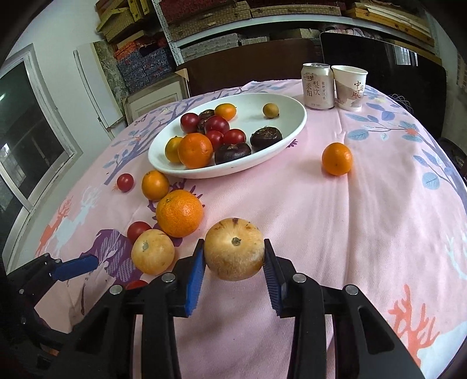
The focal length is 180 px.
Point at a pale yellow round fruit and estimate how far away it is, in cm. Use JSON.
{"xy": [234, 249], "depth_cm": 10.2}
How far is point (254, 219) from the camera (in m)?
0.170
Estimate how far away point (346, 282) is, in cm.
10.6
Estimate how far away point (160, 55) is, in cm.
94.2
